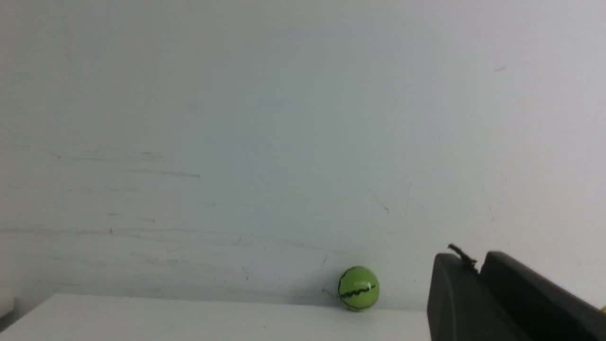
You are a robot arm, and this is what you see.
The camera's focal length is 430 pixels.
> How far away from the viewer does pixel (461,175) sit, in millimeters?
approx. 782 mm
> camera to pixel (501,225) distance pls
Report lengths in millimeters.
approx. 798 mm
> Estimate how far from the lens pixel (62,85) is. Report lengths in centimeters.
approx. 71.9 cm
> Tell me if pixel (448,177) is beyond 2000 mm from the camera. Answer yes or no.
no
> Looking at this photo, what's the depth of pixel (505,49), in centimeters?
approx. 74.2 cm
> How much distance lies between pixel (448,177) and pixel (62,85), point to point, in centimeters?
approx. 68.8 cm
